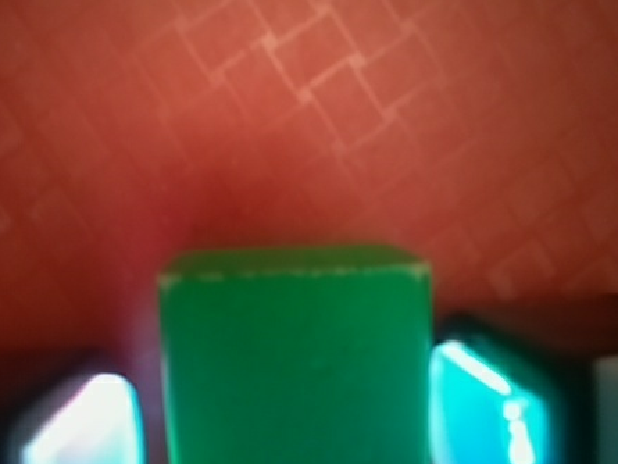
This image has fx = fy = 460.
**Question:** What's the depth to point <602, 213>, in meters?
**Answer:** 0.065 m, roughly.

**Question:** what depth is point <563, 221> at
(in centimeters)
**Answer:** Depth: 6.5 cm.

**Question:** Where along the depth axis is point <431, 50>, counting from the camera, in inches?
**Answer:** About 2.4 in.

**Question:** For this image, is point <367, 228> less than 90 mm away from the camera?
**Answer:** yes

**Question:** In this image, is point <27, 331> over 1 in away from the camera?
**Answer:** yes

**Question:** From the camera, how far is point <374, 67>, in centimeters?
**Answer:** Depth: 6.0 cm.

